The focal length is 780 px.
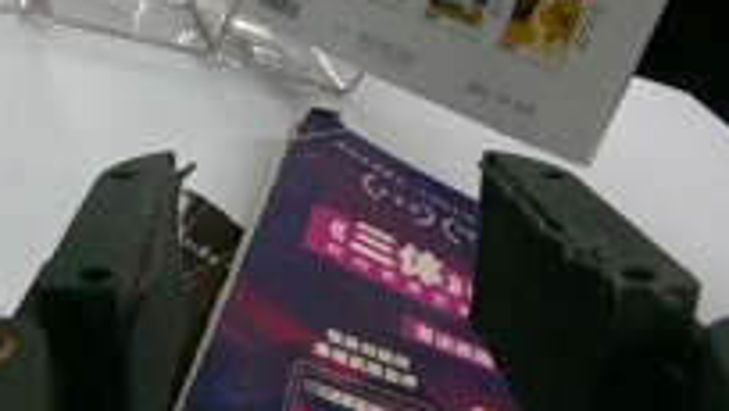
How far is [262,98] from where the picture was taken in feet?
1.143

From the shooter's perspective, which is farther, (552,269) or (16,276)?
(16,276)

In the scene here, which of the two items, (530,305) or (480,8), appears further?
(480,8)

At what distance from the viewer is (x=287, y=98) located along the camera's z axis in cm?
36.1

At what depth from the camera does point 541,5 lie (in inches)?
12.89

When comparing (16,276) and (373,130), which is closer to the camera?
(16,276)

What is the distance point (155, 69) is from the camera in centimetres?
32.0

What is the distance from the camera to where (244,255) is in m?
0.219

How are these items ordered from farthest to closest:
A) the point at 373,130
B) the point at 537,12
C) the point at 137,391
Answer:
the point at 373,130 → the point at 537,12 → the point at 137,391

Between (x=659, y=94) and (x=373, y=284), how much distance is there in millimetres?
552

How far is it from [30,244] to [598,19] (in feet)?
0.771

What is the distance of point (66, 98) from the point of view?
0.273 m

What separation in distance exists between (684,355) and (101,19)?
297 mm

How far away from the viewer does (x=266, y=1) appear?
0.377 meters

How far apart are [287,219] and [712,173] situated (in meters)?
0.456

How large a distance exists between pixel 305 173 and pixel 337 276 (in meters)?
0.046

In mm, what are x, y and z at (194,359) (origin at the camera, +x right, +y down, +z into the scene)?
(-44, 39, 197)

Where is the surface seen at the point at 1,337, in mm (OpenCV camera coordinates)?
(-32, 12, 65)

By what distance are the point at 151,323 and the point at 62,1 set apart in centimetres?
27.5

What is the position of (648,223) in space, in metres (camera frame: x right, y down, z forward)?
(0.158, 0.009, 0.463)

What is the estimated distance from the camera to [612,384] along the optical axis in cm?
7.9

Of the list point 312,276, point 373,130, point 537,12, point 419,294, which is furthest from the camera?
point 373,130

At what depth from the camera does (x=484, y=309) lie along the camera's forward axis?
10.9cm
